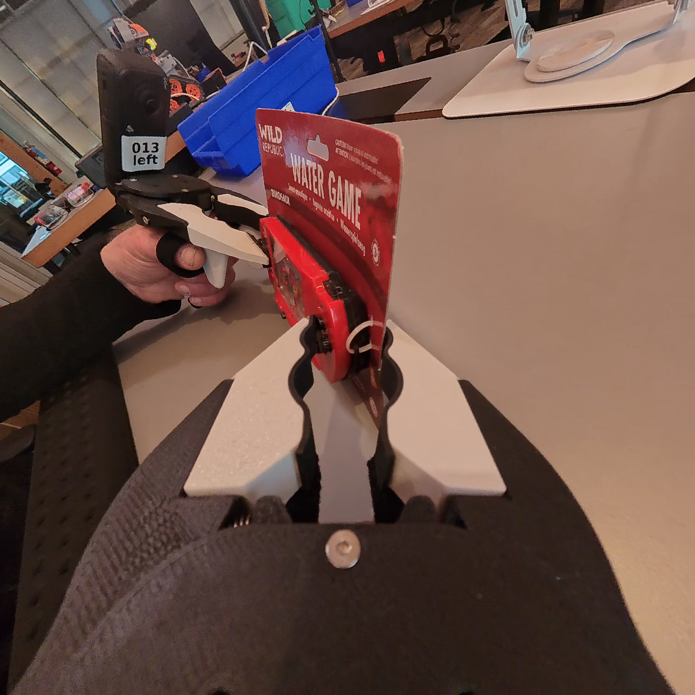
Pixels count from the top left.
In this image, the spot at pixel <421, 279> is behind the spot at pixel <275, 409> by roughly 151 mm.
Of the spot at pixel <361, 274> and the spot at pixel <110, 115>, nearest the camera position is the spot at pixel <361, 274>.
The camera's distance to the spot at pixel <347, 26> comes out to 1722 mm.
The picture puts the spot at pixel <629, 146> at a depth of 215 mm.
Judging by eye, the spot at pixel <547, 234> is 204 mm from the camera.
